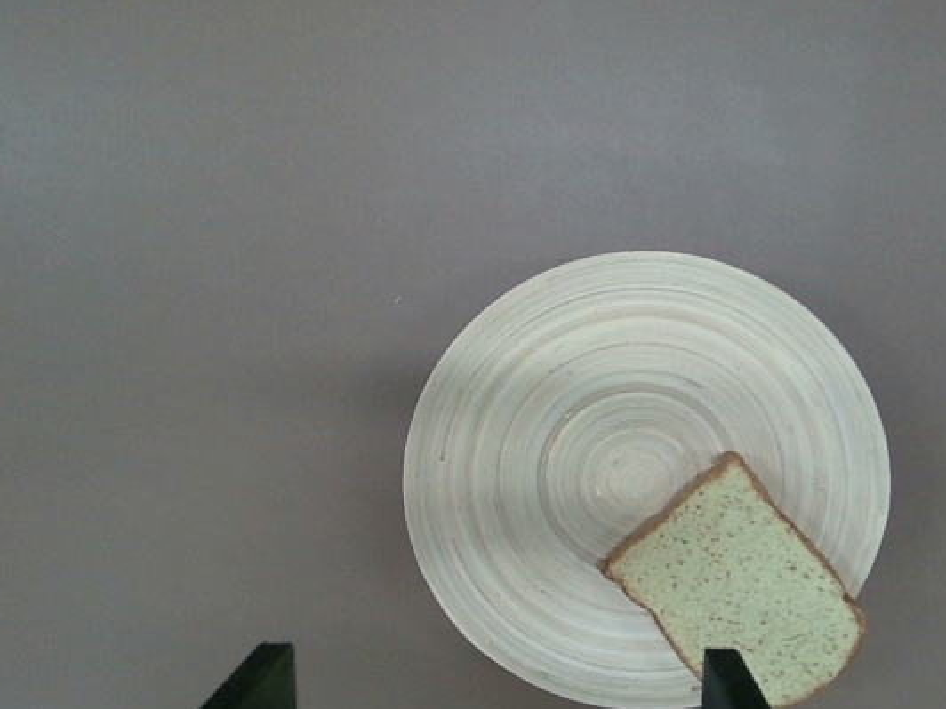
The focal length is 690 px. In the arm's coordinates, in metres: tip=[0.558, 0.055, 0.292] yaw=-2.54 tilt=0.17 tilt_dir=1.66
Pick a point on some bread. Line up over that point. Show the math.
Bread: pixel (724, 571)
Going straight down, the gripper lands at: (565, 394)
Error right in the image ≈ 0.098 m
Error up in the image ≈ -0.108 m
Image right, in the arm's axes = (cos(yaw), sin(yaw)) = (cos(-2.54), sin(-2.54)) = (-0.824, -0.566)
Image up, in the arm's axes = (-sin(yaw), cos(yaw)) = (0.566, -0.824)
Move = error right × image right + error up × image up = 0.098 × (-0.824, -0.566) + (-0.108) × (0.566, -0.824) = (-0.142, 0.034) m
Goal = tip + move = (0.558, 0.055) + (-0.142, 0.034) = (0.416, 0.089) m
Length of the move = √((-0.142)² + 0.034²) = 0.146 m
Lined up already (within 0.02 m)? 0.146 ≥ 0.02, so no
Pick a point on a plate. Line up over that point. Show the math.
Plate: pixel (601, 382)
Going straight down, the gripper lands at: (565, 394)
Error right in the image ≈ 0.023 m
Error up in the image ≈ 0.006 m
Image right, in the arm's axes = (cos(yaw), sin(yaw)) = (cos(-2.54), sin(-2.54)) = (-0.824, -0.566)
Image up, in the arm's axes = (-sin(yaw), cos(yaw)) = (0.566, -0.824)
Move = error right × image right + error up × image up = 0.023 × (-0.824, -0.566) + 0.006 × (0.566, -0.824) = (-0.016, -0.018) m
Goal = tip + move = (0.558, 0.055) + (-0.016, -0.018) = (0.542, 0.037) m
Length of the move = √((-0.016)² + (-0.018)²) = 0.024 m
Lined up already (within 0.02 m)? 0.024 ≥ 0.02, so no
